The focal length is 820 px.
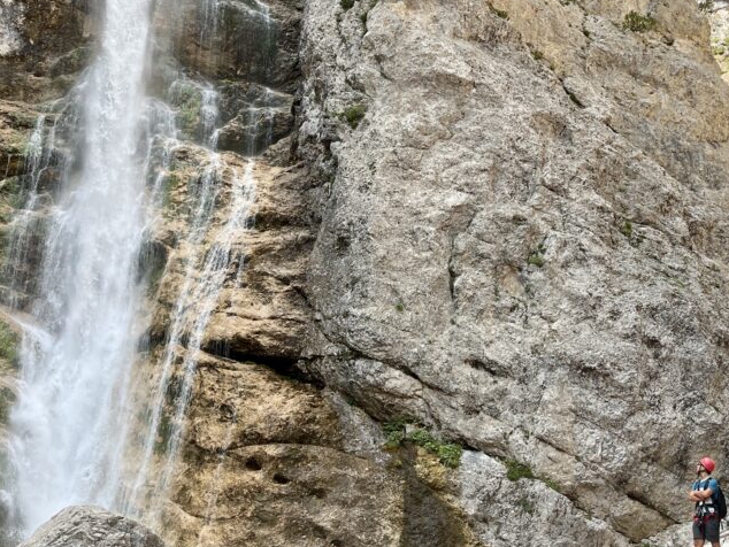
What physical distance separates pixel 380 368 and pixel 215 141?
762 centimetres

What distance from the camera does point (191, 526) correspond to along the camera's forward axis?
12.5m

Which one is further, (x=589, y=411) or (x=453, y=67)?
(x=453, y=67)

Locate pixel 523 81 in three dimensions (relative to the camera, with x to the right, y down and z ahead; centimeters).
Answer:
(344, -417, 1773)

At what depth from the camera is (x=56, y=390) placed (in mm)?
14634

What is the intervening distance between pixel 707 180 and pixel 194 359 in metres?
12.3

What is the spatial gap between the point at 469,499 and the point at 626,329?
4198mm

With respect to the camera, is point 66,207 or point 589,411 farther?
point 66,207

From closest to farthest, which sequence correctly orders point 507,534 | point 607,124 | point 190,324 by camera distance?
point 507,534 < point 190,324 < point 607,124

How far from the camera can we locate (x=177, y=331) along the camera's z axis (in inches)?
586

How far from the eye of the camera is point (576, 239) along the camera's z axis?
15360 millimetres

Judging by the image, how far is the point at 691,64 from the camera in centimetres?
2106

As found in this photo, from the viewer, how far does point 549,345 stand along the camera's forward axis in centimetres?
1409

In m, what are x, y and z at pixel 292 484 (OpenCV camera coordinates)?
(-1.11, 3.26, 12.82)

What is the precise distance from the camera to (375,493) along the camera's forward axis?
12697 millimetres

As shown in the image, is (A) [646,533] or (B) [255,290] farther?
(B) [255,290]

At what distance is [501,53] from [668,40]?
632 centimetres

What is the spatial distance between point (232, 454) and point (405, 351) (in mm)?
3259

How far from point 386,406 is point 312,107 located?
7.26 metres

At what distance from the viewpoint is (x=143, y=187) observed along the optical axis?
17.5 meters

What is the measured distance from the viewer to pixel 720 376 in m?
14.4

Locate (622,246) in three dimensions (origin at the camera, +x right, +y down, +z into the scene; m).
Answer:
(4.93, -0.52, 15.71)

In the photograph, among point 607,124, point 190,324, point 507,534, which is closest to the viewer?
point 507,534
